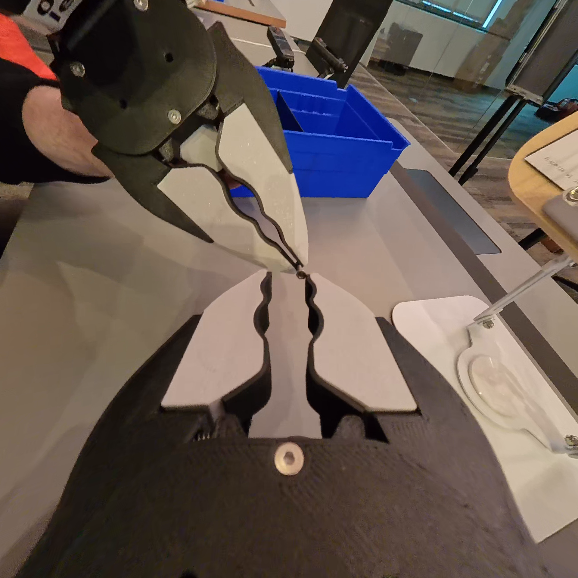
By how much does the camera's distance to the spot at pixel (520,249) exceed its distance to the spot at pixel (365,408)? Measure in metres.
about 0.397 m
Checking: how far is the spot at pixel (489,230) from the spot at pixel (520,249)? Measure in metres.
about 0.063 m
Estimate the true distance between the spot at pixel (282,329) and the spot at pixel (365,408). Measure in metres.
about 0.196 m
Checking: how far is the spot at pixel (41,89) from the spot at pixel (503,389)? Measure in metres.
about 0.496 m
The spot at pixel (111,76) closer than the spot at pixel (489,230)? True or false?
true
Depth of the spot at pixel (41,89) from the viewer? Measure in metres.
about 0.182 m
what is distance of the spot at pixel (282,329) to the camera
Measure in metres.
about 0.257 m
